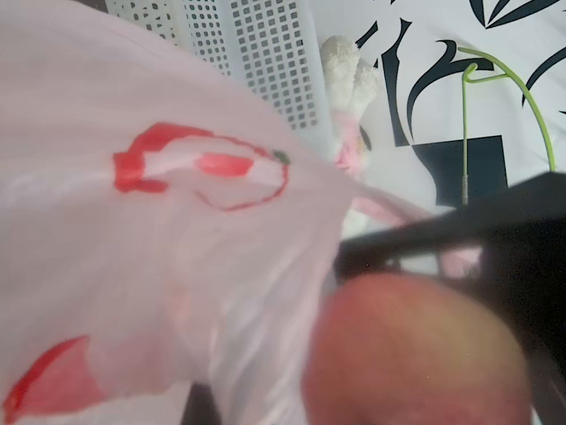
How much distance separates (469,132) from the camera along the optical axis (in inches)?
27.54

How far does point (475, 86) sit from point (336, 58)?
0.809 feet

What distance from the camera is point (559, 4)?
607 mm

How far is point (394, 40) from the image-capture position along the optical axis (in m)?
0.704

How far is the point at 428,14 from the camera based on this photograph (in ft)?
2.209

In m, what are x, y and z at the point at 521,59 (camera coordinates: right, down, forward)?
(0.368, -0.232, 0.644)

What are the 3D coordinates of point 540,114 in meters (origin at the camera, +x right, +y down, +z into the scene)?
(0.391, -0.149, 0.650)

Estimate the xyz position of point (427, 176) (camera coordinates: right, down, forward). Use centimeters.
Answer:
(25.4, -6.9, 74.5)

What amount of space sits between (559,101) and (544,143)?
6.3 centimetres

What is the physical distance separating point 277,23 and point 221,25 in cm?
6.8

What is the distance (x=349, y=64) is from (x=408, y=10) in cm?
18.2

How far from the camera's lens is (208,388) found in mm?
82

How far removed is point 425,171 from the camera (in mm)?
743

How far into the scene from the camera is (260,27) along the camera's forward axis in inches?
17.65

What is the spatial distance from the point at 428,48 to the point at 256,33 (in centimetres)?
37.5

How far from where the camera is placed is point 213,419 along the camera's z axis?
7.5cm

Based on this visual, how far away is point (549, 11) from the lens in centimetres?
61.3
